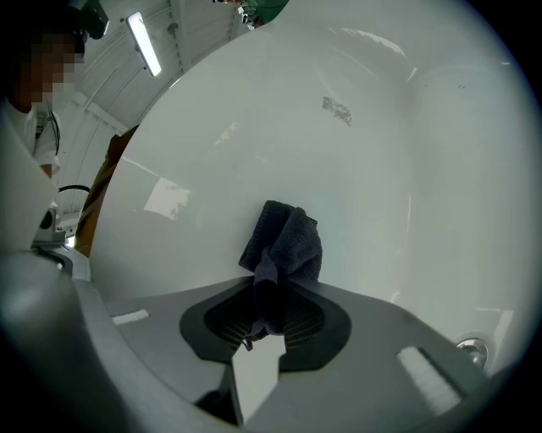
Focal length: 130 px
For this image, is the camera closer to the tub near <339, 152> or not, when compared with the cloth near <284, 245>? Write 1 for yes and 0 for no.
0
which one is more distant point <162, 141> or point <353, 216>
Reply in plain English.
I'd go with point <353, 216>.
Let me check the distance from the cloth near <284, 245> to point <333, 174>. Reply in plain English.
They're about 13.0 centimeters apart.
